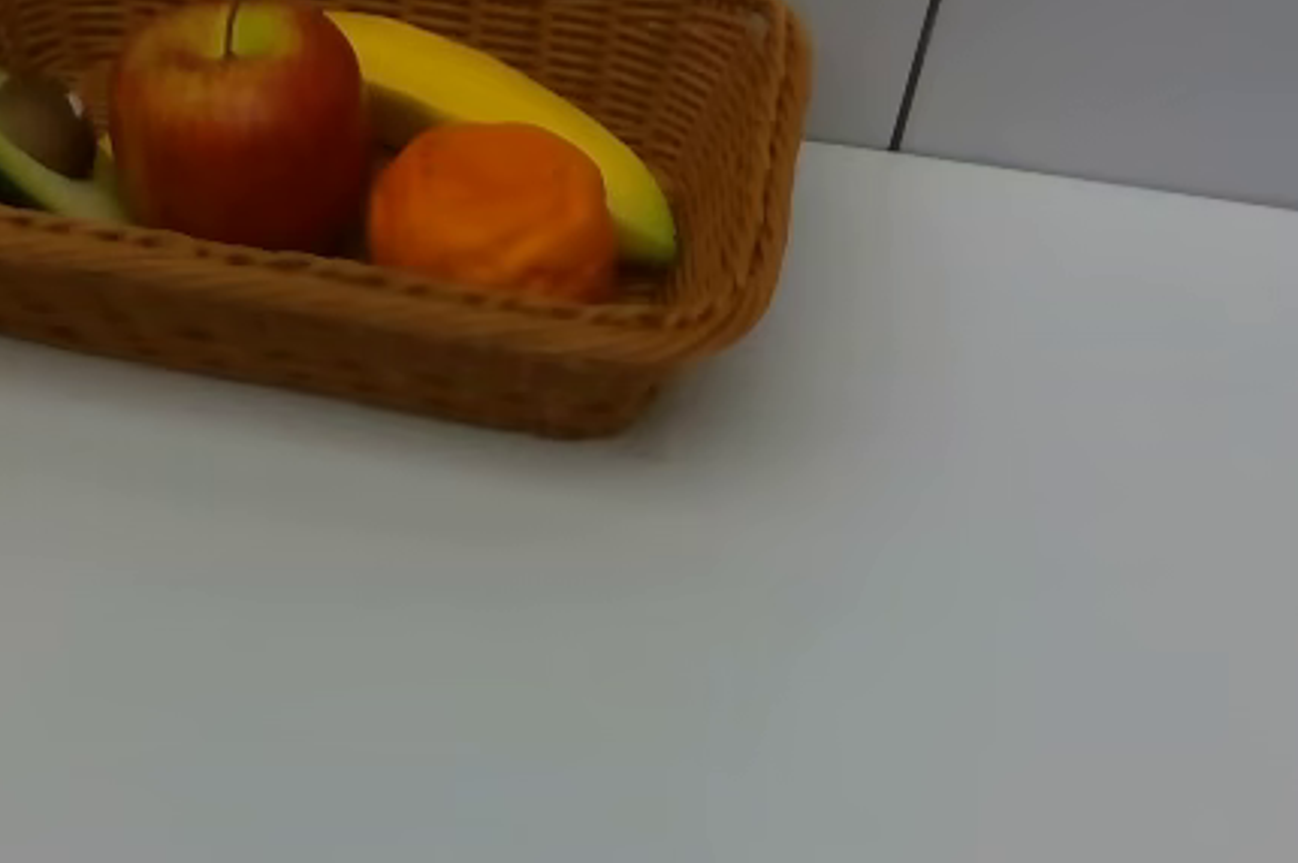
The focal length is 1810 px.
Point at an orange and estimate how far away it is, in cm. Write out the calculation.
Position in the image: (478, 203)
Edges: (376, 184), (614, 224)
Size in pixels = sqrt((614 - 376)^2 + (224 - 184)^2) = 241 px
Actual size ≈ 7.1 cm
Distance = focal length * actual size / size in pixels = 1810 * 7.1 / 241 = 53.3 cm
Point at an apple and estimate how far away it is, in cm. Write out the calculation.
Position in the image: (236, 122)
Edges: (113, 105), (368, 136)
Size in pixels = sqrt((368 - 113)^2 + (136 - 105)^2) = 257 px
Actual size ≈ 7.6 cm
Distance = focal length * actual size / size in pixels = 1810 * 7.6 / 257 = 53.5 cm
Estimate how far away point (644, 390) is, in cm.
53.3
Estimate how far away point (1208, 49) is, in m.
0.624
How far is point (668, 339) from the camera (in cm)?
49.5
